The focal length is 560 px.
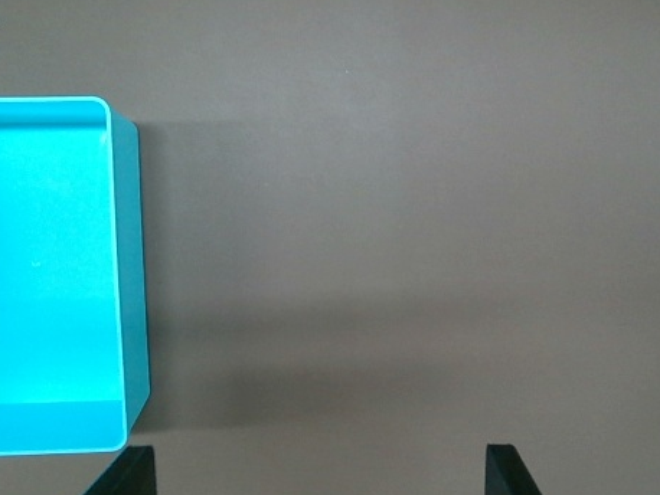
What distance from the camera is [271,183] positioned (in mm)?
595

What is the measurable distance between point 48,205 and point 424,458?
496 mm

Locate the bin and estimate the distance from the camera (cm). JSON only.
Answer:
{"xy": [130, 265], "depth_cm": 55.3}

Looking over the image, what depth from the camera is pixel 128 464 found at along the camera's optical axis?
13.9 cm

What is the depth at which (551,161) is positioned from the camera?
59.6cm

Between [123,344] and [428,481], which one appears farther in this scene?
[428,481]

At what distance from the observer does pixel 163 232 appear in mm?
600

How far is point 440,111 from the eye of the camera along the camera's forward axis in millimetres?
588

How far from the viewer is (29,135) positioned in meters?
0.587

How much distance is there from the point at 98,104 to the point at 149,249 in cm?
16.7

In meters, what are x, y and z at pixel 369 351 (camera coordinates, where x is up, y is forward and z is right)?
(-0.116, 0.619, 0.044)

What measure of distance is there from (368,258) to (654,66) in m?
0.375

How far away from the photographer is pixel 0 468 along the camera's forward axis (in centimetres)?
63.0

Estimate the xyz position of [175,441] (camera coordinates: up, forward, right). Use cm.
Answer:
(-21.5, 62.9, -17.1)

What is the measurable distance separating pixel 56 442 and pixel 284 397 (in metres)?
0.226

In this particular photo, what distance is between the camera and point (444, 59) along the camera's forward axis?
0.582 metres

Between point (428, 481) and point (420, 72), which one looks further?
point (428, 481)

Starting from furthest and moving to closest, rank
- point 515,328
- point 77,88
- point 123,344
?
point 515,328, point 77,88, point 123,344
